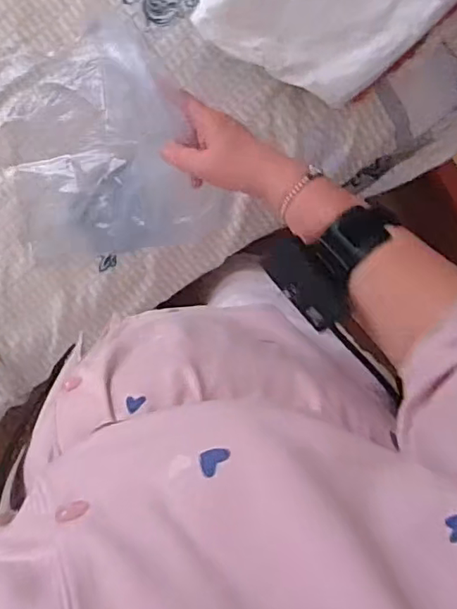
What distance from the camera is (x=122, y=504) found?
0.864 ft

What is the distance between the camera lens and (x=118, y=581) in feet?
0.74

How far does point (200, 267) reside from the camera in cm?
77.6

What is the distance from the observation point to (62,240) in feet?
2.31

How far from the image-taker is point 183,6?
2.032 feet

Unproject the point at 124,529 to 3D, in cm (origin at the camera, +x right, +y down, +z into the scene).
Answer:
(-4.3, 8.4, 24.9)

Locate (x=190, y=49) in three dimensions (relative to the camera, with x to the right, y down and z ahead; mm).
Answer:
(-48, -322, 633)

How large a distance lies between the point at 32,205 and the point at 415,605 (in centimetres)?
61.5

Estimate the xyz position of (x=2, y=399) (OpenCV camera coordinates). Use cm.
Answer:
(-30.2, 11.1, 76.5)

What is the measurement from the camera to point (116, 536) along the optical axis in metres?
0.25

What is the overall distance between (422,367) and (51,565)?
0.785 feet

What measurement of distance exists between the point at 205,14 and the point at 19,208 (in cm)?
34.4

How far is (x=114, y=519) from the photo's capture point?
0.26 m

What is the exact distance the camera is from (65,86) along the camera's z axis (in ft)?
2.04

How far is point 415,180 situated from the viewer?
2.691ft
